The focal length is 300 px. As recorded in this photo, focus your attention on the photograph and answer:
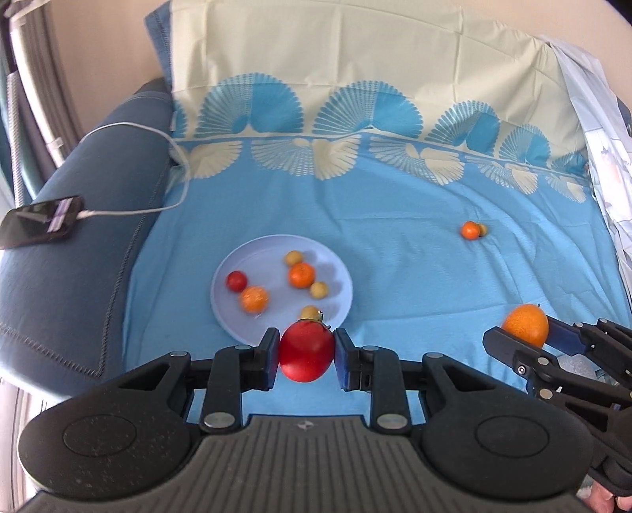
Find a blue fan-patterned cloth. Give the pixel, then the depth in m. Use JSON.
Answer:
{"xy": [395, 252], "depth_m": 0.480}

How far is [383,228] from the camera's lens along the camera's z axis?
51.5 cm

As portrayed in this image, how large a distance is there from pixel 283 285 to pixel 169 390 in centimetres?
35.3

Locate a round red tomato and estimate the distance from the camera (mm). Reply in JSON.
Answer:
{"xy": [306, 355], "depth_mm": 127}

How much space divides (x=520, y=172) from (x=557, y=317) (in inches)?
19.19

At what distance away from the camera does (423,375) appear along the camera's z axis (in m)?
0.091

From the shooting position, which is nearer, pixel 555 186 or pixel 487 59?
pixel 487 59

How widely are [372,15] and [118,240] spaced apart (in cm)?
70.0

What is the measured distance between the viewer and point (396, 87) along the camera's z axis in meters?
0.603

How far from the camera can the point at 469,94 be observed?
0.582 m

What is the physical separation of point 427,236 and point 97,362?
0.557 meters

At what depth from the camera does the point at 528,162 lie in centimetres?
72.7

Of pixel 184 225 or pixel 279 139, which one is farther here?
pixel 279 139

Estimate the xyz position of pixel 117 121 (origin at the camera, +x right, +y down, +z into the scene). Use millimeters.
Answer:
(-396, -295, 461)

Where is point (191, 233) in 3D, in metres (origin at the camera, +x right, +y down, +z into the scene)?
(-0.204, -0.053, 0.482)

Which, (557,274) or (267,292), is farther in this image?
(557,274)

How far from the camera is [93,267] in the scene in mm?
312

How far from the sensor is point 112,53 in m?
0.568

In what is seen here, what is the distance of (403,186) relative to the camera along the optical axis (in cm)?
59.0

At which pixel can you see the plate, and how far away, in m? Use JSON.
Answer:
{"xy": [252, 257], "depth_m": 0.446}
